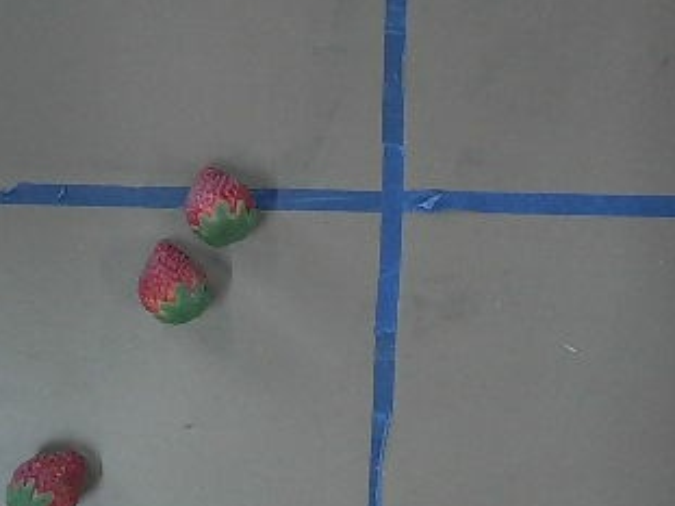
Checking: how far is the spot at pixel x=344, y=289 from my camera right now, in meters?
0.473 meters.
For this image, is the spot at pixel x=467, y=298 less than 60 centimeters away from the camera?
Yes.
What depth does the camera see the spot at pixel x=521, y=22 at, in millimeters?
About 466 millimeters.
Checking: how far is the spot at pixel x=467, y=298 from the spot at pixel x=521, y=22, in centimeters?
Just about 12.8 centimeters.
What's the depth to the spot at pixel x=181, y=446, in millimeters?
Approximately 475 millimeters.
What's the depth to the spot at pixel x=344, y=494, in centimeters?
It's about 48.1 centimeters away.
